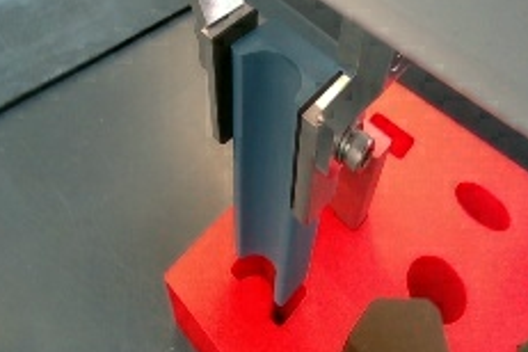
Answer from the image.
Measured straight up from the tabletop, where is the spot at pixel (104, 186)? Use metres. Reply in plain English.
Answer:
Relative to the tabletop, the height of the spot at pixel (104, 186) is 0.00 m.
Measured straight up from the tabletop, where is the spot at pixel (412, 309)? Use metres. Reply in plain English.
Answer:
Relative to the tabletop, the height of the spot at pixel (412, 309) is 0.10 m.
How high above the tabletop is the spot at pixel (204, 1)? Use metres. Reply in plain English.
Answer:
The spot at pixel (204, 1) is 0.17 m above the tabletop.
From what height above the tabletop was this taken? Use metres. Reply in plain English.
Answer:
The camera is 0.24 m above the tabletop.
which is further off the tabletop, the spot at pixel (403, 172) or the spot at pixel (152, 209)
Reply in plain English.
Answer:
The one that's higher is the spot at pixel (403, 172).
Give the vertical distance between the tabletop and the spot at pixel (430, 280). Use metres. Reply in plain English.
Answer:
Relative to the tabletop, the height of the spot at pixel (430, 280) is 0.03 m.
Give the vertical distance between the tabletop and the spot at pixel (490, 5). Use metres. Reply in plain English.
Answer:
Relative to the tabletop, the height of the spot at pixel (490, 5) is 0.21 m.
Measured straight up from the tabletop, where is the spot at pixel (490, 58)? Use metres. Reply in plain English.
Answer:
Relative to the tabletop, the height of the spot at pixel (490, 58) is 0.20 m.
